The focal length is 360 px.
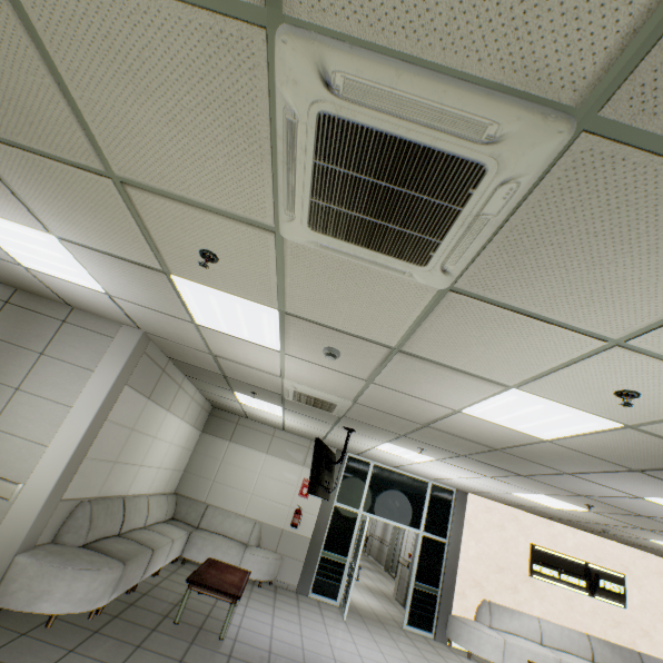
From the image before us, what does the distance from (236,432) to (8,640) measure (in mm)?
5969

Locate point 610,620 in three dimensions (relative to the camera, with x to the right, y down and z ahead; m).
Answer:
(6.71, 6.97, 8.46)

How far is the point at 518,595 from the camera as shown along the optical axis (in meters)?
8.43

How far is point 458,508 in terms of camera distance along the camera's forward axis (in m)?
9.03

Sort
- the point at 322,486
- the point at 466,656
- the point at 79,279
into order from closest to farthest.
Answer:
the point at 79,279 → the point at 322,486 → the point at 466,656

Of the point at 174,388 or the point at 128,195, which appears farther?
the point at 174,388

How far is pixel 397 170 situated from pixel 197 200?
119 cm

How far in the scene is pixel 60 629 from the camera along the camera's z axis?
3.70 meters

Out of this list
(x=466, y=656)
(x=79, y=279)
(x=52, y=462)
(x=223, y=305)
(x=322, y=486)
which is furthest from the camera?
(x=466, y=656)

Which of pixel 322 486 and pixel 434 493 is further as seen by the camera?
pixel 434 493

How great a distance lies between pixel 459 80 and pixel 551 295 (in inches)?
46.2

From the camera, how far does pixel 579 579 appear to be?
28.5 feet

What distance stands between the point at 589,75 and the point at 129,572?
629 centimetres

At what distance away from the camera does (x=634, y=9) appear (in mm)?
884

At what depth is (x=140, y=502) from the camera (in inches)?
243

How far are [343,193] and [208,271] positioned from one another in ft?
5.00

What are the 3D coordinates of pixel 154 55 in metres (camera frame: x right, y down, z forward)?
(-0.66, -1.02, 1.34)

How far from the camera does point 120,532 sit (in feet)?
17.8

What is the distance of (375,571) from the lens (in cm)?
1488

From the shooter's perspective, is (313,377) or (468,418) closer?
(468,418)

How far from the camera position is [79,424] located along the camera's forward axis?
4.22 metres

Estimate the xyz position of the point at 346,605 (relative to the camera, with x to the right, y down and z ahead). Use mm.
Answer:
(305, 5674, 7217)

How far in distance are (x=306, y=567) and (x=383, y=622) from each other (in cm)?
207
